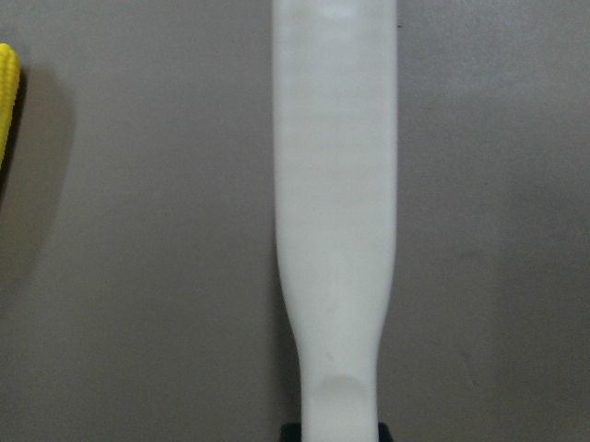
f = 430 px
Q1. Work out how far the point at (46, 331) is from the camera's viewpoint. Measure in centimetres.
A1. 30.7cm.

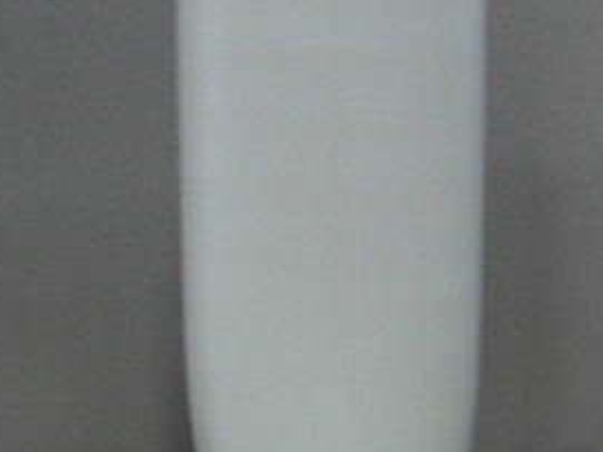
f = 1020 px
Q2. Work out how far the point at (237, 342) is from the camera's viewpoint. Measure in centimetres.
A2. 15.2cm.

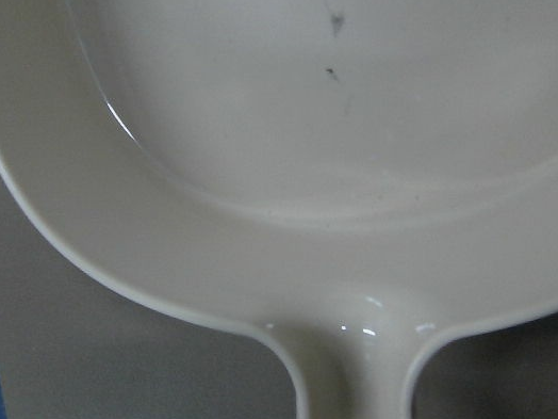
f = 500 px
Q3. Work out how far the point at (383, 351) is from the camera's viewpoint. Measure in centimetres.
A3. 14.0cm.

